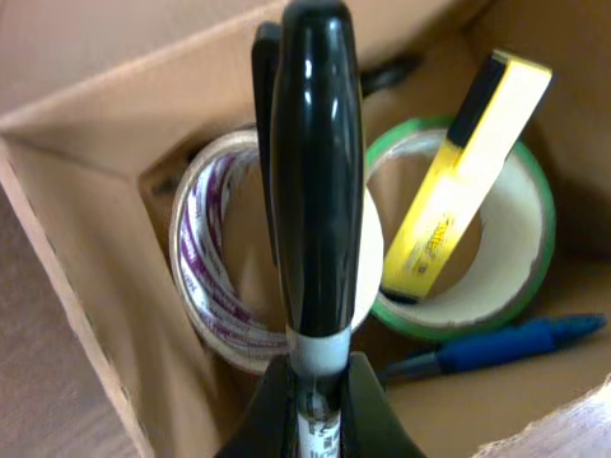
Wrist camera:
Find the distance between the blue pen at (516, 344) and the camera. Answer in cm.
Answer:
14.0 centimetres
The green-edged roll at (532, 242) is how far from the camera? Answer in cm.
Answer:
16.6 centimetres
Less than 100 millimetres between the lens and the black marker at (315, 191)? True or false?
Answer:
true
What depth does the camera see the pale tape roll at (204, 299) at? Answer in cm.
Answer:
17.8 centimetres
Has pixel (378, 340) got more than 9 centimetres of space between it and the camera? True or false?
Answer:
true
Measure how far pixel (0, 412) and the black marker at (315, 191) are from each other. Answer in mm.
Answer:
221 millimetres
